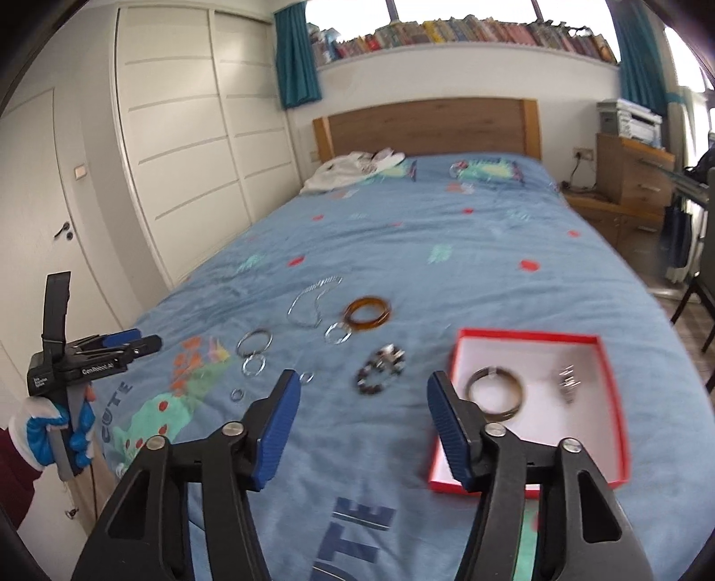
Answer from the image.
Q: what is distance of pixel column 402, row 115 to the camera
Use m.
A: 1.497 metres
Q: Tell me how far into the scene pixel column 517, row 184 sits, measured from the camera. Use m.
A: 1.073 metres
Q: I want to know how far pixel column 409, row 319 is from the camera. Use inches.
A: 16.8 inches
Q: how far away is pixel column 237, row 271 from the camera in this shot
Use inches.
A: 28.6 inches
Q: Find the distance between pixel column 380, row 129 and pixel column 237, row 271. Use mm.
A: 1481 millimetres
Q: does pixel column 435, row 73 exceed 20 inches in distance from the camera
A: yes
